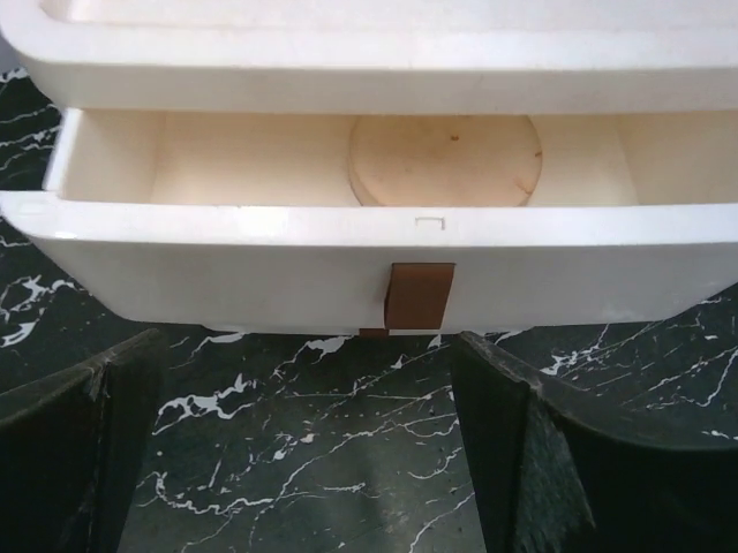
Prompt: Give the depth of the spot at [454, 152] relative to the camera. (in centimeters) No need to be exact. Digits only.
Response: 23

Prompt: Check whether the spot at [577, 278] lies at a greater depth than the spot at [326, 183]. Answer yes or no.
Response: no

Prompt: Say the depth of the spot at [238, 474]. (in centimeters) No need to be exact. Digits only.
Response: 33

Prompt: Which one is less deep in the scene, the spot at [420, 151] or the spot at [49, 35]?
Response: spot at [49, 35]

Prompt: How far does the spot at [454, 152] sit from the spot at [577, 278] (centimeters)? No need to be exact. Digits only.
Response: 9

Prompt: Estimate how far from the lens the spot at [471, 280] is. (in centimeters) No need to be exact. Digits only.
Response: 17

